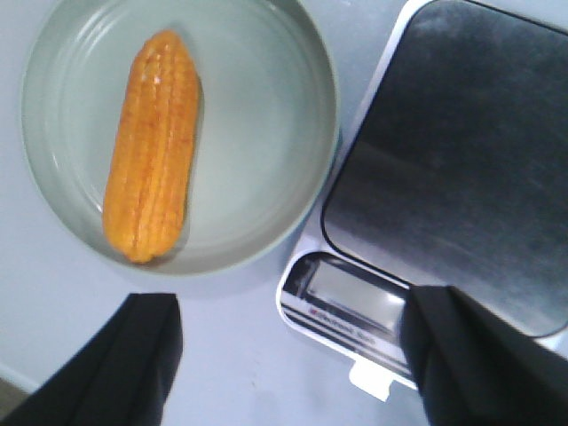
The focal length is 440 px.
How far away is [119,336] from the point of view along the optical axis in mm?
96

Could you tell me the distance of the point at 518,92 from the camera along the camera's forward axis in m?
0.212

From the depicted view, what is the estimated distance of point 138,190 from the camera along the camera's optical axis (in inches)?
9.55

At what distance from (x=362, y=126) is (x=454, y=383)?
16.3 centimetres

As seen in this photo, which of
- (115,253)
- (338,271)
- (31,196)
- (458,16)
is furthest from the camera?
(31,196)

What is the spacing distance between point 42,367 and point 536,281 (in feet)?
1.062

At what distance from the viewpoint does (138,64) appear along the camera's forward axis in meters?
0.241

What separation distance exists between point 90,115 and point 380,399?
0.260 m

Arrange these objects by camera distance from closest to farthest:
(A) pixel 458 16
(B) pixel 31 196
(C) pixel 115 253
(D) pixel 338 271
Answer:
(A) pixel 458 16, (D) pixel 338 271, (C) pixel 115 253, (B) pixel 31 196

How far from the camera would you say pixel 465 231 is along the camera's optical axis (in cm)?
22.2

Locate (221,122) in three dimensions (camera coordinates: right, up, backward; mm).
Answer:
(-37, 50, -272)

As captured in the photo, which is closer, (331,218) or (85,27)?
(331,218)

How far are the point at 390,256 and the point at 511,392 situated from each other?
155mm

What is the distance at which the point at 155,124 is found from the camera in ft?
0.784

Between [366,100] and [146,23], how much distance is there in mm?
147

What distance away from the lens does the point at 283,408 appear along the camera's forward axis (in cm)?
28.8

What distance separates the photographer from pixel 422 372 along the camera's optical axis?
9.9 centimetres

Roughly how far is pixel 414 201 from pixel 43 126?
0.756 ft

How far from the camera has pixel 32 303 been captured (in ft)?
1.030

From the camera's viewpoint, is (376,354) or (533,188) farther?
(376,354)

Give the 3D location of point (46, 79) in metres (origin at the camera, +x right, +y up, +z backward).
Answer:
(-0.147, 0.077, -0.277)

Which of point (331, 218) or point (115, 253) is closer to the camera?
point (331, 218)

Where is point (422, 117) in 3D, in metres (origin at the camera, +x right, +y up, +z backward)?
(0.071, 0.043, -0.221)
